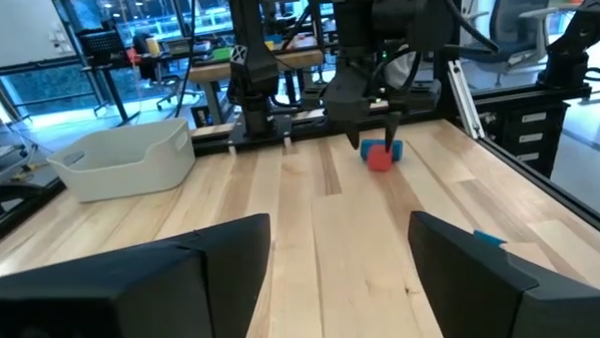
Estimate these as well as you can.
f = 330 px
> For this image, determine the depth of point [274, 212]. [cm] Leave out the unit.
42.7
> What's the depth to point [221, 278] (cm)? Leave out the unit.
6.8
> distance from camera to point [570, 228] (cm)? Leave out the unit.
31.4
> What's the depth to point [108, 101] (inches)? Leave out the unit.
157.6
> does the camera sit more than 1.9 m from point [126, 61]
yes
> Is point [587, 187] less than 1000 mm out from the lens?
no
